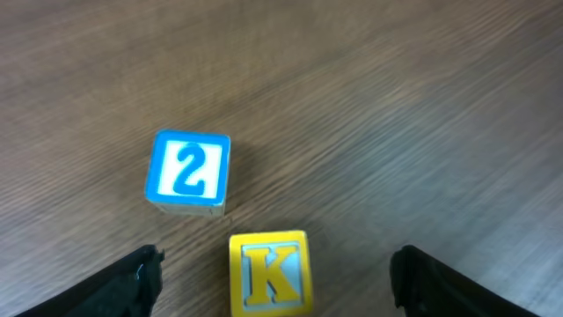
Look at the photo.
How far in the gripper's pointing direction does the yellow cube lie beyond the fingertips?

0.8 cm

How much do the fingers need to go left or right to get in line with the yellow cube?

left 0.4 cm

